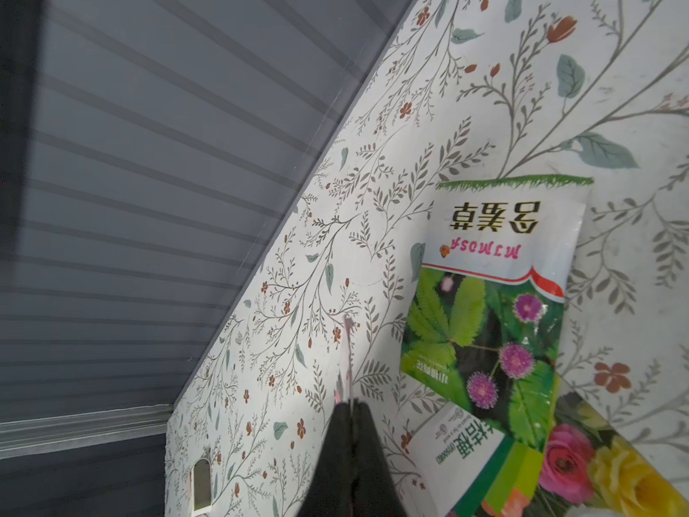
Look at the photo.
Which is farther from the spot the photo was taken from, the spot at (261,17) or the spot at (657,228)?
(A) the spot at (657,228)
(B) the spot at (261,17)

(B) the spot at (261,17)

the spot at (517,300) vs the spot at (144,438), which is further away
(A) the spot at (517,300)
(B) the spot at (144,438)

(B) the spot at (144,438)

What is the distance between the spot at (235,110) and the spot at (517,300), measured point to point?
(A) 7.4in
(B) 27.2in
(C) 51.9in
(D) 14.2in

(D) 14.2in

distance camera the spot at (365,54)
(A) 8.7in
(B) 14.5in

(B) 14.5in

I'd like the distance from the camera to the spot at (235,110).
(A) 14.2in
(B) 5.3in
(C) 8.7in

(A) 14.2in

